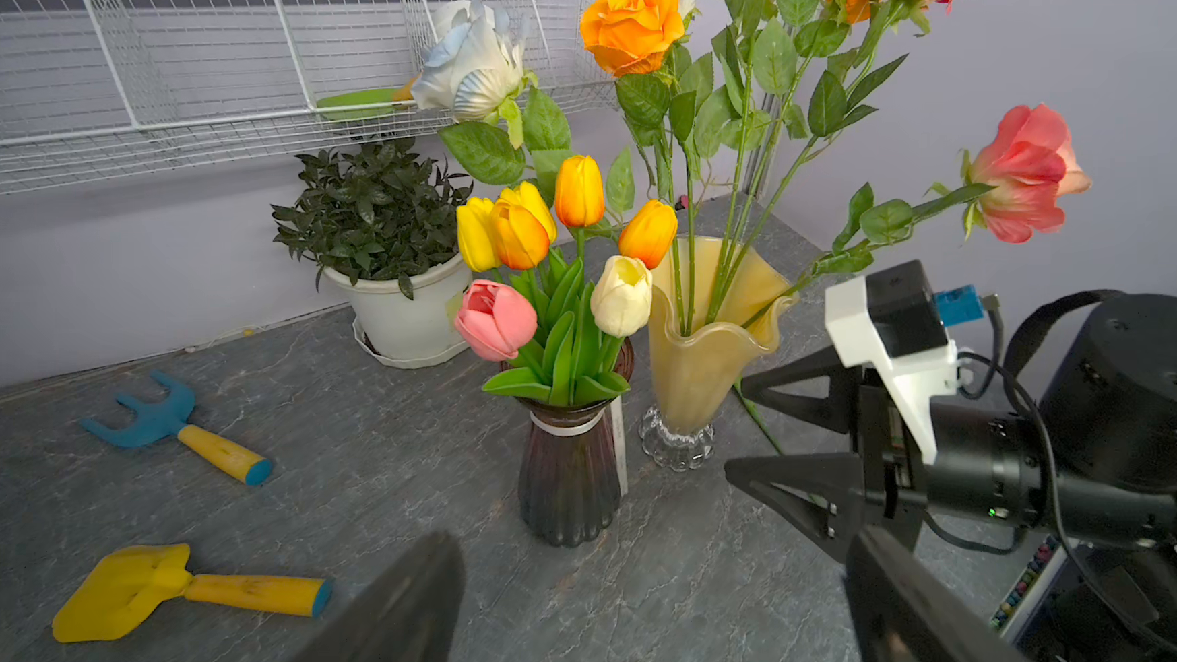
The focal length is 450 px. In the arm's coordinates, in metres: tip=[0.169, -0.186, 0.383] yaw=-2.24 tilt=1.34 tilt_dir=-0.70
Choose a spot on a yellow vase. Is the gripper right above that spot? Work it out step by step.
Yellow vase: at (696, 364)
Going straight down, the gripper lands: below the picture
Error right in the picture ~ 0.067 m
Error up in the picture ~ 0.221 m
Picture right, in the arm's axes = (cos(yaw), sin(yaw)) = (cos(-2.24), sin(-2.24)) = (-0.620, -0.784)
Picture up, in the arm's axes = (-sin(yaw), cos(yaw)) = (0.784, -0.620)
Move = error right * picture right + error up * picture up = 0.067 * (-0.620, -0.784) + 0.221 * (0.784, -0.620) = (0.132, -0.190) m
Target = tip + move = (0.169, -0.186) + (0.132, -0.190) = (0.301, -0.376) m
Length of the move = sqrt(0.132**2 + (-0.190)**2) = 0.231 m
Lined up (within 0.02 m)? 0.231 >= 0.02, so no
